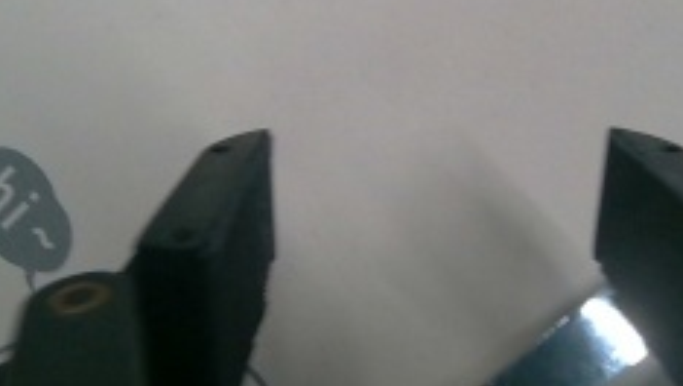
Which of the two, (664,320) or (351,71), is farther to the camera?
(351,71)

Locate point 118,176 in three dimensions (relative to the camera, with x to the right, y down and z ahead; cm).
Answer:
(-4.9, -0.4, 14.3)

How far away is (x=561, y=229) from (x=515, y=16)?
0.160ft

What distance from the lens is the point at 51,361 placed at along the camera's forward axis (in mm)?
60

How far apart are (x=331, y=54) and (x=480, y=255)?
0.055 metres

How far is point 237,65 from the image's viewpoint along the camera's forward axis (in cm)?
14.4

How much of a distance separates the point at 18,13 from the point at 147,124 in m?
0.043

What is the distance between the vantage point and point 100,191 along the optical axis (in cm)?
14.3

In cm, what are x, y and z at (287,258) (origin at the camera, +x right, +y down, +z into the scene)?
(-1.1, 1.4, 13.7)

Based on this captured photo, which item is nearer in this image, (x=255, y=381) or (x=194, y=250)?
(x=194, y=250)

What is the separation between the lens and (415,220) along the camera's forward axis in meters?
0.135

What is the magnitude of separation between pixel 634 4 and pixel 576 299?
67 millimetres

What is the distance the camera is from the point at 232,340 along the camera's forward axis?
78mm

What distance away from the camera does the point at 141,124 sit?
0.474 ft

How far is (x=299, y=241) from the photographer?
0.450 feet

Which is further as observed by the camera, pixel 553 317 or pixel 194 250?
pixel 553 317

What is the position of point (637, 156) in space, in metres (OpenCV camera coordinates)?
(0.042, -0.005, 0.086)

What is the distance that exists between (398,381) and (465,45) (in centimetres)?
7.3

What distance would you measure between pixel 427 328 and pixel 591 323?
1.29 inches

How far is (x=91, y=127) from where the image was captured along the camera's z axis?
0.146m

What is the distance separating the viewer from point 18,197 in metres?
0.145
